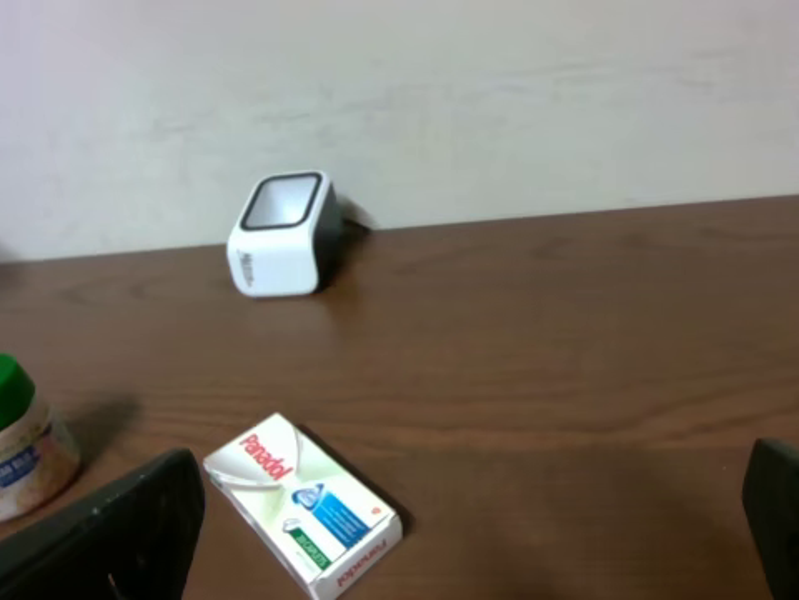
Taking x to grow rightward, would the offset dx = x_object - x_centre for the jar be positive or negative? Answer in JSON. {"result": "negative"}
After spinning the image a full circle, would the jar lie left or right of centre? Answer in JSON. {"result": "left"}
